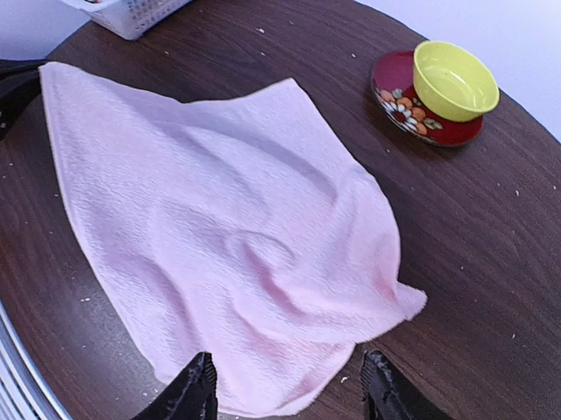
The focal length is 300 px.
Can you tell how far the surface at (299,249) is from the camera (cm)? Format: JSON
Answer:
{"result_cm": 24.0}
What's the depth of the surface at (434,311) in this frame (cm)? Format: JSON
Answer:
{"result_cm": 25.1}
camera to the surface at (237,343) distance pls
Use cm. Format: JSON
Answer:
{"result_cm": 22.2}
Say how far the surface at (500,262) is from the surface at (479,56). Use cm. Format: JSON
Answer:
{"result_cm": 30.3}
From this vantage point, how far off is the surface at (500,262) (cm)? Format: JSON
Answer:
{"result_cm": 26.5}
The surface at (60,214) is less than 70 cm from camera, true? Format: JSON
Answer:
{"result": true}
